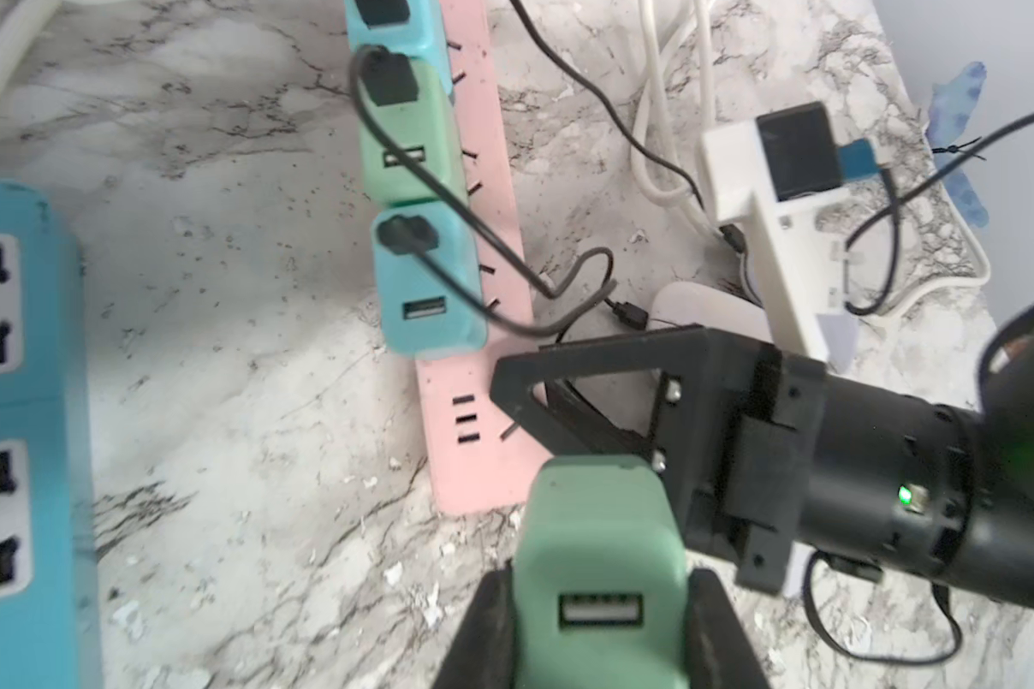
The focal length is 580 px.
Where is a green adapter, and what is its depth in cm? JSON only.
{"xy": [602, 687], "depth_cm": 6.8}
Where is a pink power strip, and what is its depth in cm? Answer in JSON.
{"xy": [487, 459], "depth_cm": 20.6}
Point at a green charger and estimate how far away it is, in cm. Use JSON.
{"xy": [407, 95], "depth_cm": 17.7}
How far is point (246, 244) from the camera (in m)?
0.206
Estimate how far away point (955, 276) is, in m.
0.474
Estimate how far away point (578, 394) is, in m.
0.216
